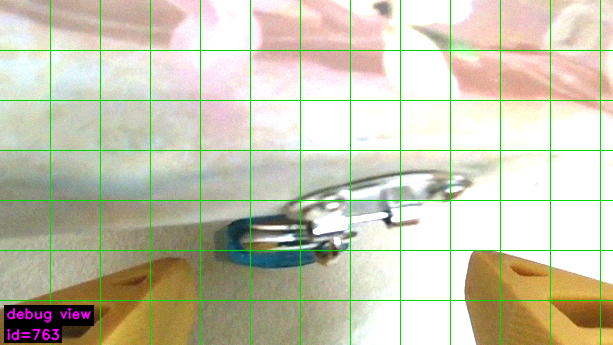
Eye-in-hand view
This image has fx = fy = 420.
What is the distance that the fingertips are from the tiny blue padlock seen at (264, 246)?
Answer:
1.6 cm
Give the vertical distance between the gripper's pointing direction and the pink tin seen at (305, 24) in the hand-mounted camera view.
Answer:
Up: 6.3 cm
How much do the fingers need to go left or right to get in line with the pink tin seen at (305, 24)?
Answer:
Left: 0.2 cm
